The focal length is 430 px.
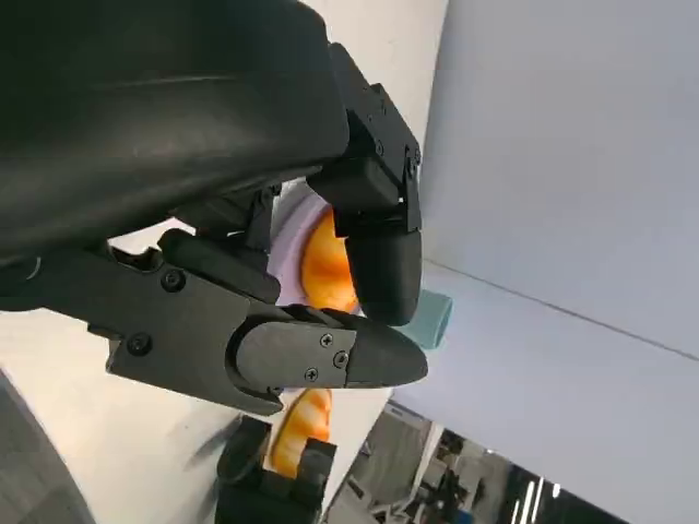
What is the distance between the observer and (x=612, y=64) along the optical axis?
0.43 meters

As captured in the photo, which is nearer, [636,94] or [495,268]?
[636,94]

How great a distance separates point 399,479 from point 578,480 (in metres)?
2.62

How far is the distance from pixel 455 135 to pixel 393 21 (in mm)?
211

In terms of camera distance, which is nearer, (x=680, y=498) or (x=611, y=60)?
(x=611, y=60)

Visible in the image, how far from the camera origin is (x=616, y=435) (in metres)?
0.65

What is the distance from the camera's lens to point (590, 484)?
727mm

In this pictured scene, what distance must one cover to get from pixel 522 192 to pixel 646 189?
13.4cm

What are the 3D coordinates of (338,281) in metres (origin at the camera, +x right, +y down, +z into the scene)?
(-0.014, 0.014, 0.358)

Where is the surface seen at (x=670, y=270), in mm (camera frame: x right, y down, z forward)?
(367, 8, 496)

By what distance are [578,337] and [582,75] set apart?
13.84 inches

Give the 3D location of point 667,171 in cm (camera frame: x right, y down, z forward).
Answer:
(33.1, -9.8, 45.0)

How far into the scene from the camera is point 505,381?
72.3cm

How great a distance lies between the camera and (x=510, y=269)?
2.020 feet

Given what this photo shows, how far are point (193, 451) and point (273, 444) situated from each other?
6.11 inches

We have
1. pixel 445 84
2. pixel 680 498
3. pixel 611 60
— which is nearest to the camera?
pixel 611 60

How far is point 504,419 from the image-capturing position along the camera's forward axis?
76.8cm

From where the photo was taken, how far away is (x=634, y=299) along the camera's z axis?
1.758 ft

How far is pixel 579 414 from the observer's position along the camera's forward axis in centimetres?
66.8

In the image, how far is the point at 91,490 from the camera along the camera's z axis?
0.731 feet

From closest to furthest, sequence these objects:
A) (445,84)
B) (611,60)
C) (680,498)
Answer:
(611,60) < (445,84) < (680,498)

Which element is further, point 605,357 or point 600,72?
point 605,357

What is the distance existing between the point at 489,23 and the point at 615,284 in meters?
0.35
